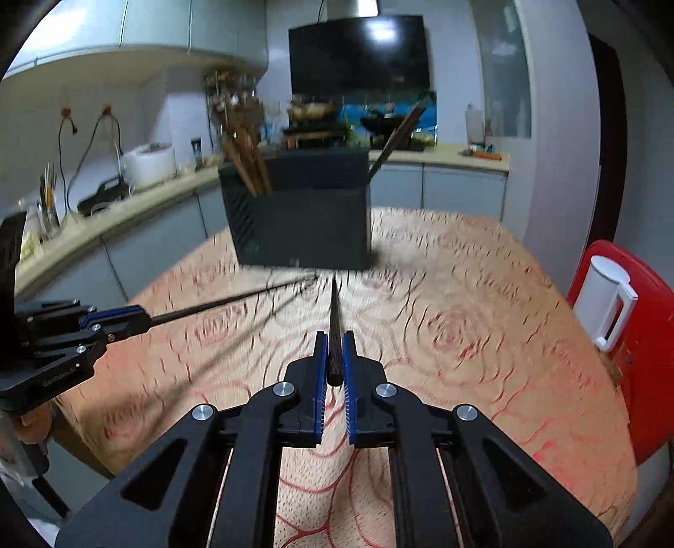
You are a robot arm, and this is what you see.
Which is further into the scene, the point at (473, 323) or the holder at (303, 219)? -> The holder at (303, 219).
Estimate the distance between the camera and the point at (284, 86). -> 140.3 cm.
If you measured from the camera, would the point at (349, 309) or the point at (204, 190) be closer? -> The point at (349, 309).
